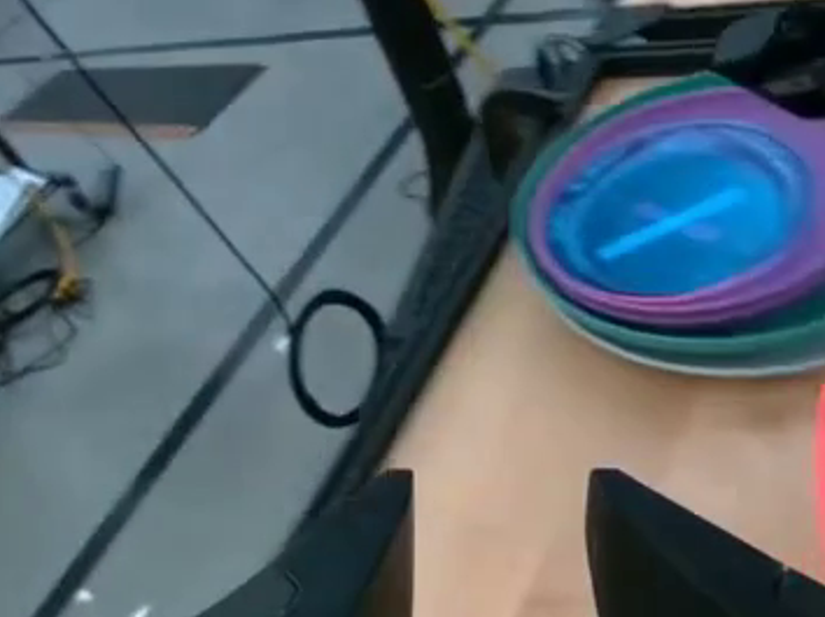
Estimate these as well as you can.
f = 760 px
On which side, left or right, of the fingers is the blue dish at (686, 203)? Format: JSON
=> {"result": "right"}
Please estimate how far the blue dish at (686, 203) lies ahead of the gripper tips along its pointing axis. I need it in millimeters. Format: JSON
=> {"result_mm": 367}
